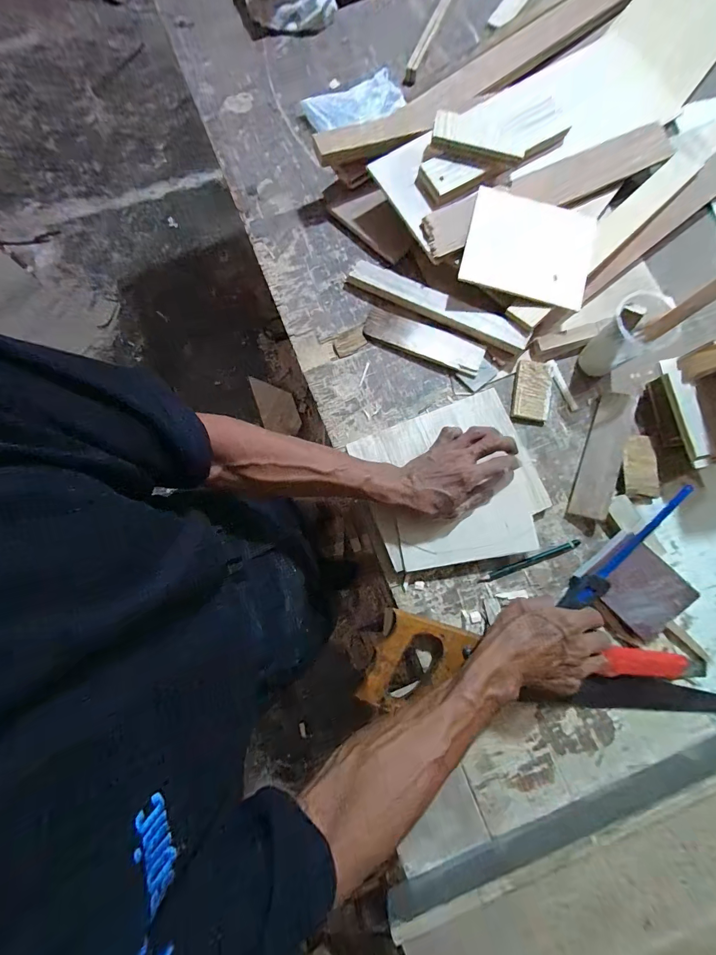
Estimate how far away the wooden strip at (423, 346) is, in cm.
49.1
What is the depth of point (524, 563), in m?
0.438
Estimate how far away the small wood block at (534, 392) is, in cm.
47.6
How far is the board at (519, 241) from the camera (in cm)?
46.0
